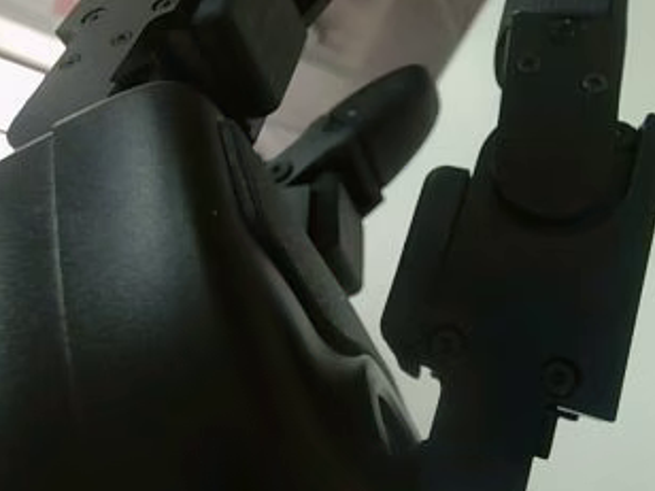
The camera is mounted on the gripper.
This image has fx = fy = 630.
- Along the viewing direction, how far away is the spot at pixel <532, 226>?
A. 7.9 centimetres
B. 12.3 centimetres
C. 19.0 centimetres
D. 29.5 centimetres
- A.
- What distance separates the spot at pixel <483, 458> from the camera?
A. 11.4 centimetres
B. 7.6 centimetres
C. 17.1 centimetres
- B.
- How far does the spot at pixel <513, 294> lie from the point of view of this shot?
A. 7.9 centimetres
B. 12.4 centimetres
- A.
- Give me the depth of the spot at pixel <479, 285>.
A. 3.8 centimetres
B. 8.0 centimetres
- B.
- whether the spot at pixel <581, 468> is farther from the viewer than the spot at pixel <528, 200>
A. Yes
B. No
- A.
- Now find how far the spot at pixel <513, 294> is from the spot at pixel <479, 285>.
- 0.5 centimetres.
